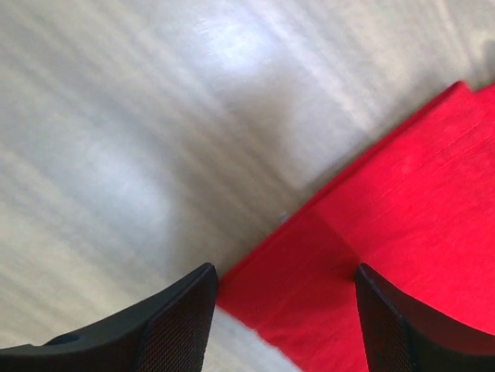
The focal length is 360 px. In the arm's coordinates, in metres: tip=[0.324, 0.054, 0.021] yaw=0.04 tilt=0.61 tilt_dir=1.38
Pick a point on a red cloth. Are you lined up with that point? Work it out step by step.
Red cloth: pixel (468, 206)
Where the gripper would land, going straight down: (282, 269)
Error right in the image ≈ 0.082 m
Error up in the image ≈ 0.024 m
Image right, in the arm's axes = (cos(yaw), sin(yaw)) = (cos(0.04), sin(0.04)) = (0.999, 0.040)
Image up, in the arm's axes = (-sin(yaw), cos(yaw)) = (-0.040, 0.999)
Move = error right × image right + error up × image up = 0.082 × (0.999, 0.040) + 0.024 × (-0.040, 0.999) = (0.081, 0.027) m
Goal = tip + move = (0.324, 0.054) + (0.081, 0.027) = (0.405, 0.081) m
Distance to move = √(0.081² + 0.027²) = 0.085 m
Lined up (within 0.02 m)? 0.085 ≥ 0.02, so no
